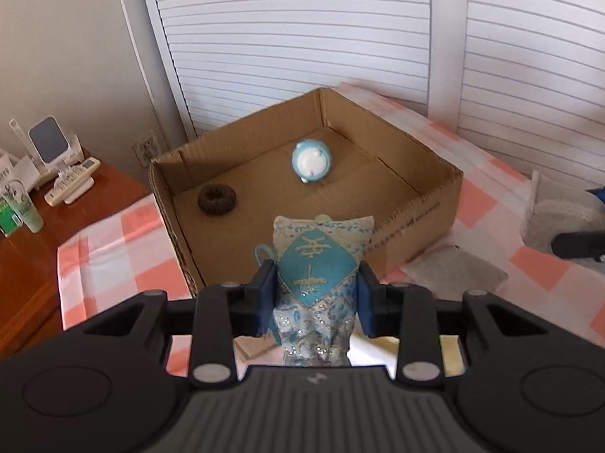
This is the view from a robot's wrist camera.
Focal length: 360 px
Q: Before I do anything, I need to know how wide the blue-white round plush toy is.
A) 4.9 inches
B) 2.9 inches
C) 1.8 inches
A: C
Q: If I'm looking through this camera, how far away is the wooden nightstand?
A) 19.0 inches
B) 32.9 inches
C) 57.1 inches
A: A
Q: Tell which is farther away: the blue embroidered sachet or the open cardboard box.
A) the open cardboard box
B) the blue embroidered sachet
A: A
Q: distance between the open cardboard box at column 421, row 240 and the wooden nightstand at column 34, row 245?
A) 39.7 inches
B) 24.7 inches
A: B
